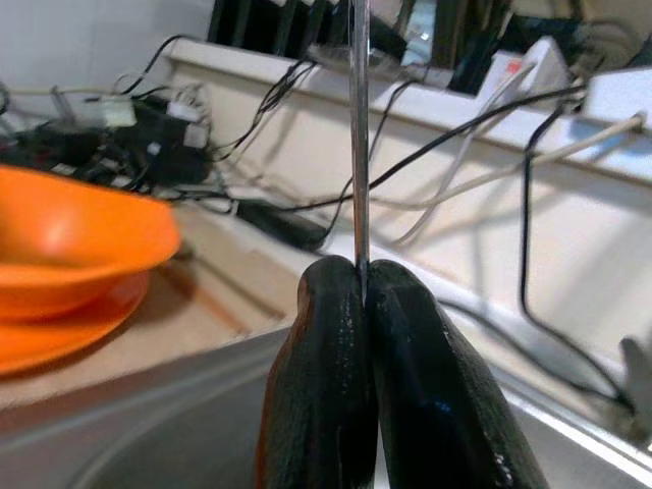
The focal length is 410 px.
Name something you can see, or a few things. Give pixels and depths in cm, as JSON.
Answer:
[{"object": "orange plate", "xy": [61, 341], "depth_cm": 24.3}, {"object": "bowl", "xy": [71, 239], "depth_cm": 33.3}]

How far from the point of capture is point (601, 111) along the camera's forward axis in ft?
1.15

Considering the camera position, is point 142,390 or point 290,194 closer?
point 142,390

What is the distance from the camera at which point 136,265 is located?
24.5 centimetres

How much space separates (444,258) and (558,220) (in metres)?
0.13

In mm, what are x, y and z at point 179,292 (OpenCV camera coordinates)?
(-127, 47, 358)

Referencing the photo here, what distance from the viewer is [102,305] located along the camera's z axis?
28.8cm

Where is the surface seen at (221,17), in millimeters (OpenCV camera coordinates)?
(-199, -424, 782)

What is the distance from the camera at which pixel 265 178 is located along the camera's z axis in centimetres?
67.5

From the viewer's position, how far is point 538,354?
1.366ft

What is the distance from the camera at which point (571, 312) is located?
41.6 centimetres

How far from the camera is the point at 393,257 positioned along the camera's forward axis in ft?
1.71

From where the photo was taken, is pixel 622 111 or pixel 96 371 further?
pixel 622 111

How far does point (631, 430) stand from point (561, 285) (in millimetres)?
137

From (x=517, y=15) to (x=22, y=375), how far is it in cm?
56.6

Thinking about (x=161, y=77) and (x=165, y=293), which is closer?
(x=165, y=293)

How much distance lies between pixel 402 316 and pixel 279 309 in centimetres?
32.3

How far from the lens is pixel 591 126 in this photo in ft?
1.19
